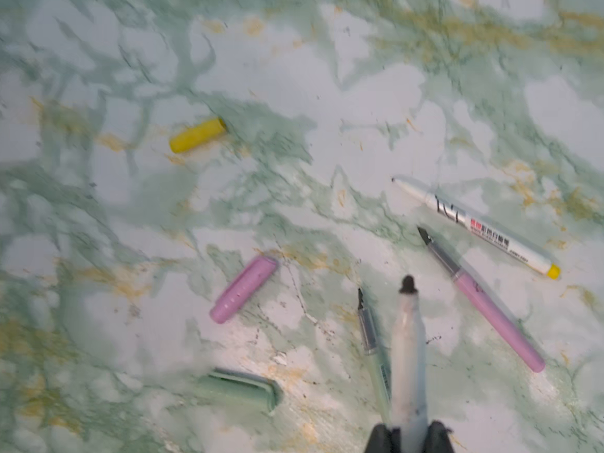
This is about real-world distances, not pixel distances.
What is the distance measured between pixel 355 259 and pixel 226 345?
0.361 feet

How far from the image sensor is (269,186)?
0.892 ft

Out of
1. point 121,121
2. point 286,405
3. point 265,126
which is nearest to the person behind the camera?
point 286,405

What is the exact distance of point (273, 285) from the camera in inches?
10.35

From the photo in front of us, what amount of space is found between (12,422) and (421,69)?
1.275 ft

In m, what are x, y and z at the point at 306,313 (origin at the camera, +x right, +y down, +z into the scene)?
(0.005, 0.058, 0.252)

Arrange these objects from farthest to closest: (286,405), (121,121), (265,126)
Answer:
(121,121) → (265,126) → (286,405)

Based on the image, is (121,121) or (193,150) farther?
(121,121)

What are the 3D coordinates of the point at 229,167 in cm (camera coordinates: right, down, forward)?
(-4.9, -4.1, 28.3)

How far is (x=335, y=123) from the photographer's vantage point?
0.26 metres

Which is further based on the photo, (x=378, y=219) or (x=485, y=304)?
(x=378, y=219)

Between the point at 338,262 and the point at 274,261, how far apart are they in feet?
0.16

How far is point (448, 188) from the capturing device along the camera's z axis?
0.23m

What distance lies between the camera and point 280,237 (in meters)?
0.27

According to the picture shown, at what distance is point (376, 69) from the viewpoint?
0.835 feet

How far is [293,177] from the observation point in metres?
0.27

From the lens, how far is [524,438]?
194 millimetres

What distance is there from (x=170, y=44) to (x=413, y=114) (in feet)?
0.64

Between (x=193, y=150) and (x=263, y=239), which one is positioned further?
(x=193, y=150)

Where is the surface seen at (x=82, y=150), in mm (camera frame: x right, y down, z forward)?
(-161, -53, 324)

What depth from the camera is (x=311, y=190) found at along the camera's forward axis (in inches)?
10.27

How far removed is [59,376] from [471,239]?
12.54 inches

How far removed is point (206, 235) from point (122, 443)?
0.503 feet
